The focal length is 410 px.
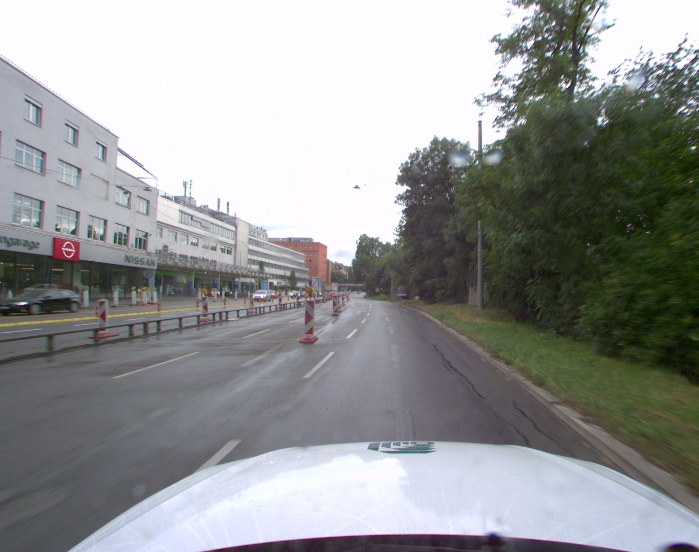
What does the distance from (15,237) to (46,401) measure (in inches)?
1299

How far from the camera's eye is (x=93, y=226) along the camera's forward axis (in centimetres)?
4202

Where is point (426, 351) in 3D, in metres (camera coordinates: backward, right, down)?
(-10.02, 2.00, 1.88)

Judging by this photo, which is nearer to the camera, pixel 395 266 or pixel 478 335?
pixel 478 335

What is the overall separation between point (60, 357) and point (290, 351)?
18.0 feet

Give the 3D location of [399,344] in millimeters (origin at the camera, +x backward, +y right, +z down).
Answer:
(-11498, 1506, 1950)

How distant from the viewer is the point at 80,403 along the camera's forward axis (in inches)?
245

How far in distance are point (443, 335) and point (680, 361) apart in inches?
308

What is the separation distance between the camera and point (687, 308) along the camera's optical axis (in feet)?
21.3

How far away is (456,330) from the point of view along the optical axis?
14.1m

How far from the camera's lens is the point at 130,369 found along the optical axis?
29.4 ft

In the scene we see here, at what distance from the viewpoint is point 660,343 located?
6.43 m

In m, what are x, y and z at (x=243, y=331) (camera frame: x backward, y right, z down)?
(-16.62, -4.00, 2.18)

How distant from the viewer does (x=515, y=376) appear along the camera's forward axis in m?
6.64

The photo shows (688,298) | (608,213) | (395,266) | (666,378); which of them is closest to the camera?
(666,378)

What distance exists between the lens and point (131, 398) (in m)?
6.32

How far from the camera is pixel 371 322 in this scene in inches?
809

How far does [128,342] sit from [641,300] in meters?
14.2

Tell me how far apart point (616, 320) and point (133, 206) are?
168 feet

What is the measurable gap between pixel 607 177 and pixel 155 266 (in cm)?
5380

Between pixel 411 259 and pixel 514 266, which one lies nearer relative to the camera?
pixel 514 266

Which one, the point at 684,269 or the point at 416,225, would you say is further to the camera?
the point at 416,225

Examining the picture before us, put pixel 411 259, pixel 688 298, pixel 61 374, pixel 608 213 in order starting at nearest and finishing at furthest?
pixel 688 298
pixel 61 374
pixel 608 213
pixel 411 259
